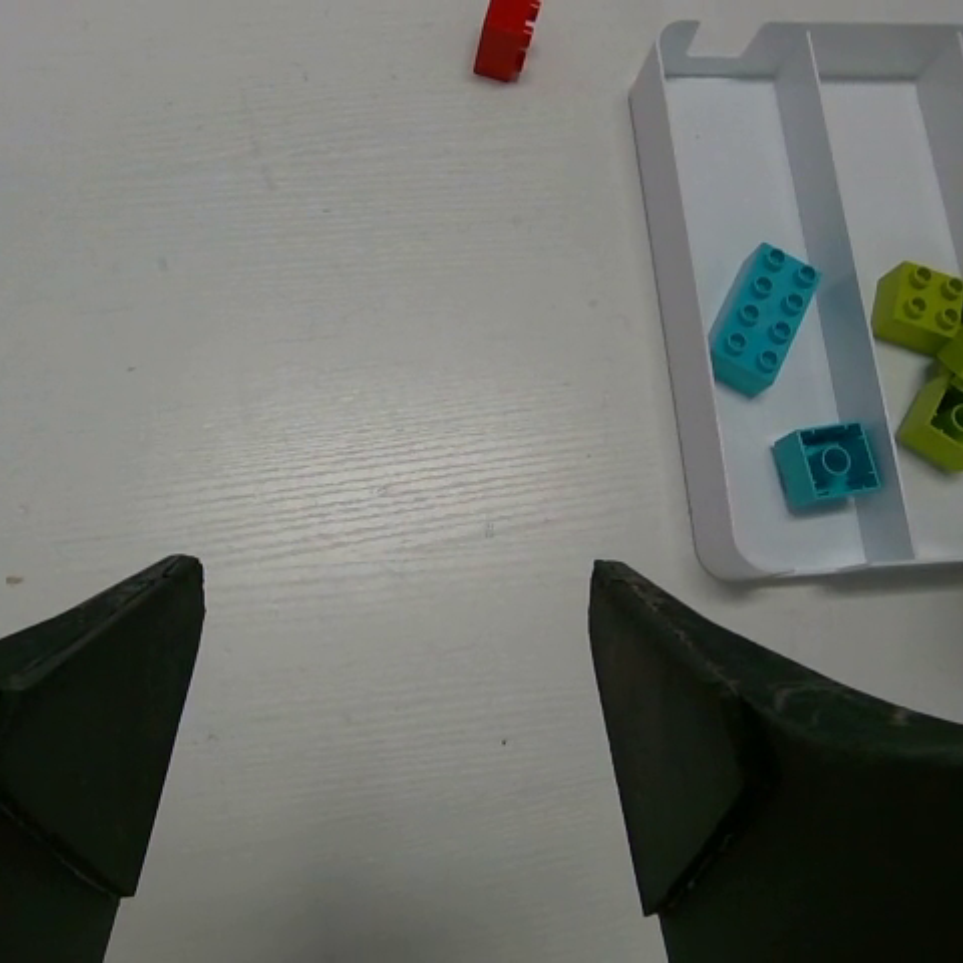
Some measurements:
If this photo were cropped to just its left half, would most of the small cyan brick @ (831, 462) survive the crop? Format: JSON
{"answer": "no"}
If I stand where the camera is, which way do I move my hand to go from the lime bricks to the long cyan brick @ (761, 313), right or left? Format: JSON
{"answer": "left"}
To keep the lime bricks from colliding with the long cyan brick @ (761, 313), which sideways direction in the image should it not be moved, left or right? Format: JSON
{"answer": "left"}
Pulling a blind down over this picture from the top, which disappears first: the long cyan brick @ (761, 313) or the small cyan brick @ (831, 462)? Format: JSON
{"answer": "the long cyan brick"}
With scissors working down from the picture's top, which of the long cyan brick @ (761, 313) or the small cyan brick @ (831, 462) do they reach first? Format: JSON
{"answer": "the long cyan brick"}
